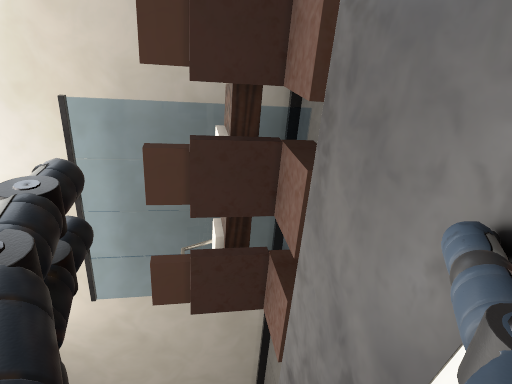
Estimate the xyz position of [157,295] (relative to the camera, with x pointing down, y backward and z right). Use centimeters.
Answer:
(63.2, -205.9, -60.2)

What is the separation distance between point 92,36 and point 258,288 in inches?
84.33

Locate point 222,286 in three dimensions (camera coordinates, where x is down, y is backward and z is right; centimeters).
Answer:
(58.0, -207.0, -20.6)

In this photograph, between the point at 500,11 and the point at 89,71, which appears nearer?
the point at 500,11

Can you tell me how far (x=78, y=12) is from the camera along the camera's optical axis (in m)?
2.375

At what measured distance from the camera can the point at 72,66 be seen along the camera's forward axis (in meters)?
2.511

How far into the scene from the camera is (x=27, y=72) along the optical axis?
2474mm

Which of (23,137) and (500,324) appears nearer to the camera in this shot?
(500,324)

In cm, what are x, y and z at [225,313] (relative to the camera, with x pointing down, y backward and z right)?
(138.5, -384.2, -34.8)

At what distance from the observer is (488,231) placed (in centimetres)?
11.9

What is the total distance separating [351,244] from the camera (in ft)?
0.768

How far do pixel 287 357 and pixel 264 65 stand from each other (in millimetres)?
1502

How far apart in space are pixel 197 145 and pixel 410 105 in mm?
1546

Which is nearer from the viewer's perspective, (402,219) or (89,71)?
(402,219)

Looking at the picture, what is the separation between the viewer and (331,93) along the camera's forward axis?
0.869 feet

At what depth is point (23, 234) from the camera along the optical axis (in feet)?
0.239

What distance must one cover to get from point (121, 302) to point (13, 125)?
195.4cm

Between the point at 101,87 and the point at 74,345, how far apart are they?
278.4 cm

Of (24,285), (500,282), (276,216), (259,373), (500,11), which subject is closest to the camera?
(24,285)

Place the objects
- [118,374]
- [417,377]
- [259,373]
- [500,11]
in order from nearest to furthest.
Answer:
[500,11] < [417,377] < [118,374] < [259,373]

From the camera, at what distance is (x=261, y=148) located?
5.673 ft

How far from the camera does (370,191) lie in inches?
8.24
